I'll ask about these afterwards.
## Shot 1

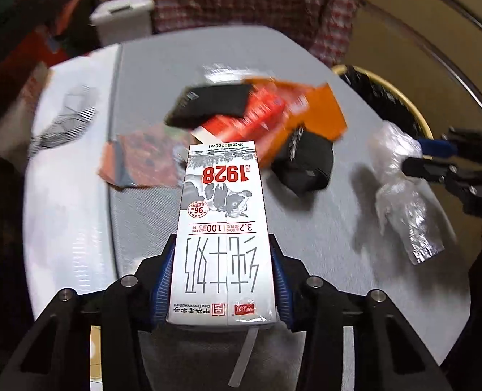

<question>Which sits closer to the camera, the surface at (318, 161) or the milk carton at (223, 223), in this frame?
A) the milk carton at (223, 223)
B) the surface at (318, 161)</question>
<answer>A) the milk carton at (223, 223)</answer>
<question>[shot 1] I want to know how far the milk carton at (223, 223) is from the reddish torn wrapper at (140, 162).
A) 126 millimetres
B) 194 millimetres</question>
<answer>A) 126 millimetres</answer>
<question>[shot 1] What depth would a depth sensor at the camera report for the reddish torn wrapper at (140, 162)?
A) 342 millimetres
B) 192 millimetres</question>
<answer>B) 192 millimetres</answer>
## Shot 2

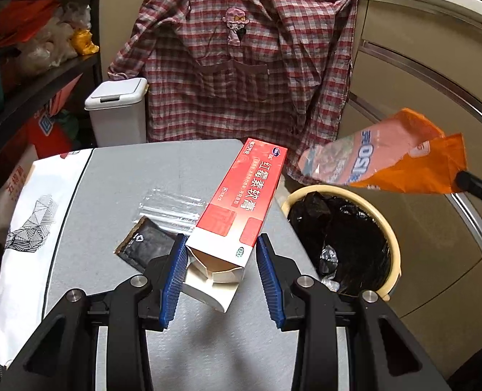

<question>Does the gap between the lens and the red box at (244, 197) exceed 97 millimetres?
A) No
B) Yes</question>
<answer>B) Yes</answer>
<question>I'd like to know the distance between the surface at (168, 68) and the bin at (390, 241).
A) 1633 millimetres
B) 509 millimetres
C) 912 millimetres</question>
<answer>C) 912 millimetres</answer>
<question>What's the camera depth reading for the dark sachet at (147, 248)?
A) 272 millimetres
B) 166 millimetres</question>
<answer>A) 272 millimetres</answer>
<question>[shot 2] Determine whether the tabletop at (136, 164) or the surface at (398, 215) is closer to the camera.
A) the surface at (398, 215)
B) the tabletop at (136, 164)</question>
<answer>B) the tabletop at (136, 164)</answer>
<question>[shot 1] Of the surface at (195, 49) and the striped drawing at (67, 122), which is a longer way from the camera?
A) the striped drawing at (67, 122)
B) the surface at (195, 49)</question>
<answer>B) the surface at (195, 49)</answer>
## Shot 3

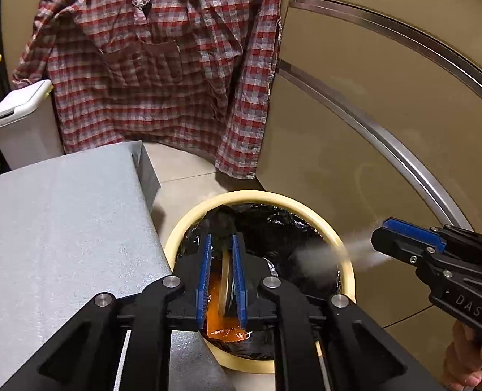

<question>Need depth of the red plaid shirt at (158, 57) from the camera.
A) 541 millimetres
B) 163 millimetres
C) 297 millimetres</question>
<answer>A) 541 millimetres</answer>
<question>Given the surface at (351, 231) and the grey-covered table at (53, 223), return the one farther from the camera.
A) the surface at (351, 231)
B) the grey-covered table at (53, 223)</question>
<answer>A) the surface at (351, 231)</answer>
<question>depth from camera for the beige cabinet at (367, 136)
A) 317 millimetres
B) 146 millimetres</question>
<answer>A) 317 millimetres</answer>
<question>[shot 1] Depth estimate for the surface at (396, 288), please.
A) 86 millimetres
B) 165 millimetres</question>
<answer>B) 165 millimetres</answer>
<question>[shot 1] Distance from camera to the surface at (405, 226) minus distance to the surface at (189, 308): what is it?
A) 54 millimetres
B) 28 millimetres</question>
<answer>A) 54 millimetres</answer>
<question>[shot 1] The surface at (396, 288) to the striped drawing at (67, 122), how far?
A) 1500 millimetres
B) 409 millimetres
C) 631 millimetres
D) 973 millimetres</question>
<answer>B) 409 millimetres</answer>
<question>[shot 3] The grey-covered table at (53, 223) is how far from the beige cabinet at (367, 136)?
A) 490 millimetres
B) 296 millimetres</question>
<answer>A) 490 millimetres</answer>
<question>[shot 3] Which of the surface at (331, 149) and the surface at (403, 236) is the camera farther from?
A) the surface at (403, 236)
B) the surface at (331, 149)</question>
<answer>B) the surface at (331, 149)</answer>
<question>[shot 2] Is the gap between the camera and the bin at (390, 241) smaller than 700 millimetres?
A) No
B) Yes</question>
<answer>B) Yes</answer>
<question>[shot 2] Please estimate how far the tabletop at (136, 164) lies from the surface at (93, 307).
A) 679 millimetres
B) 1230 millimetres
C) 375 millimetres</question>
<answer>C) 375 millimetres</answer>
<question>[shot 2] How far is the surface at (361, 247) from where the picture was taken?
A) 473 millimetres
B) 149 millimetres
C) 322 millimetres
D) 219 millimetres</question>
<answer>A) 473 millimetres</answer>
